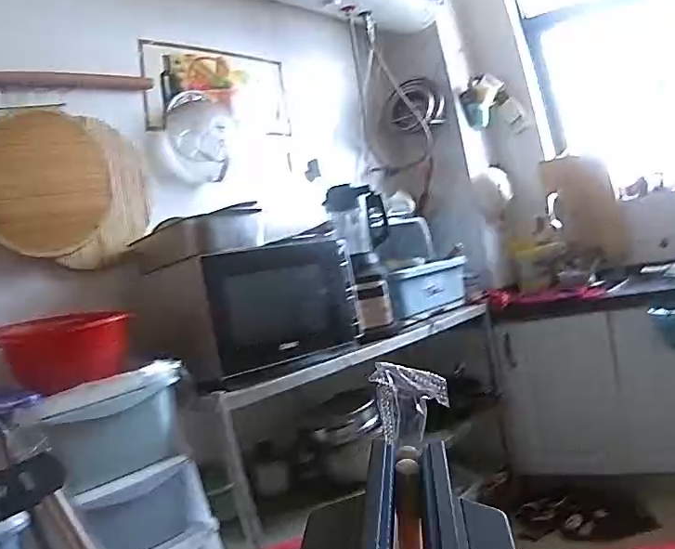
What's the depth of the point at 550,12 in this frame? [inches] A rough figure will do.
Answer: I'd estimate 91 inches.
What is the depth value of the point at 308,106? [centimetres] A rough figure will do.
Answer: About 201 centimetres from the camera.
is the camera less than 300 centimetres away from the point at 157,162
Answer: yes
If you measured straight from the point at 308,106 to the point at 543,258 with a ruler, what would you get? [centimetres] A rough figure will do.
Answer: It's about 112 centimetres.
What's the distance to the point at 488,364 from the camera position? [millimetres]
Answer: Estimated at 1945 millimetres.
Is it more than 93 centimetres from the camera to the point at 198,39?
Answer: yes
